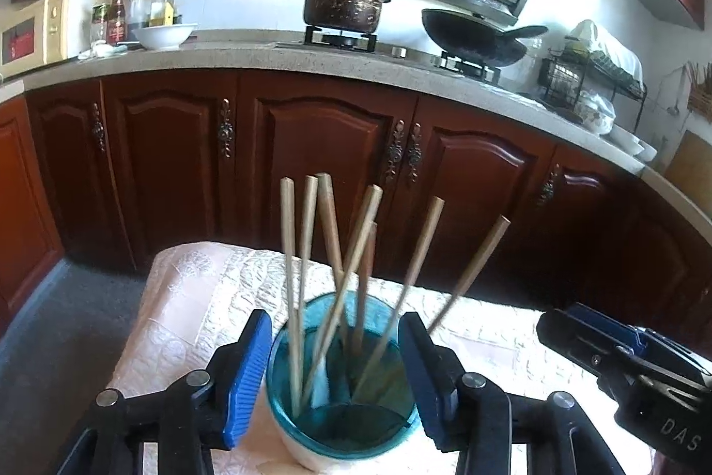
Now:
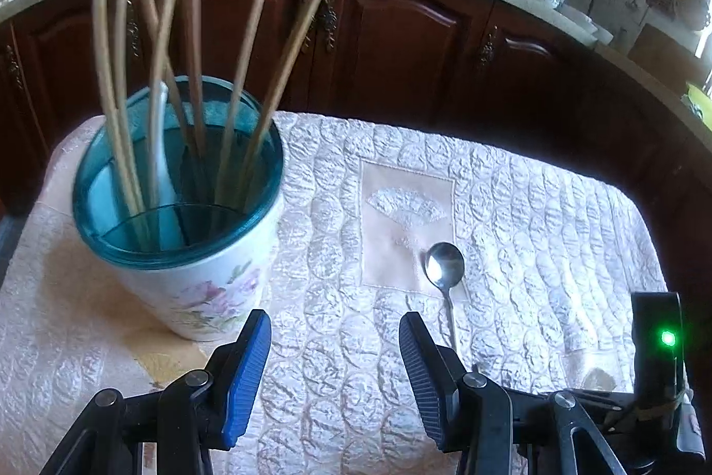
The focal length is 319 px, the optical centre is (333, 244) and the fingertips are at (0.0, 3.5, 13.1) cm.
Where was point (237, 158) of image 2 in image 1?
[384, 364]
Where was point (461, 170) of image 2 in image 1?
[524, 340]
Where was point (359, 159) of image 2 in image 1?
[450, 333]
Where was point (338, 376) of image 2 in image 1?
out of view
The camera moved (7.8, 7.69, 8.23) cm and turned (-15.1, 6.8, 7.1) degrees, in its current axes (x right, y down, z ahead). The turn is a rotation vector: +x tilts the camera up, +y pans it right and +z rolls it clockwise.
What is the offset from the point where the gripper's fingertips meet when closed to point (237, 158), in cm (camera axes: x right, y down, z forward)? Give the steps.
Same point in image 1: (384, 364)
Lens distortion: too large to triangulate
Estimated depth ≈ 18.1 cm
Right of the camera ≈ -5.7 cm
Down from the camera ≈ -5.2 cm
Offset = (right, down, depth) - fingertips = (-5.7, -5.2, 18.1) - (0.0, 3.5, 13.1) = (-5.7, -8.7, 5.0) cm
Between the fingers? no
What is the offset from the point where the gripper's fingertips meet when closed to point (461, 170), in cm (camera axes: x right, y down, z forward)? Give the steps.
Same point in image 1: (524, 340)
Lens distortion: too large to triangulate
Estimated depth ≈ 31.0 cm
Right of the camera ≈ 13.5 cm
Down from the camera ≈ -7.8 cm
Offset = (right, down, depth) - fingertips = (13.5, -7.8, 31.0) - (0.0, 3.5, 13.1) = (13.5, -11.3, 17.9) cm
Between the fingers? no
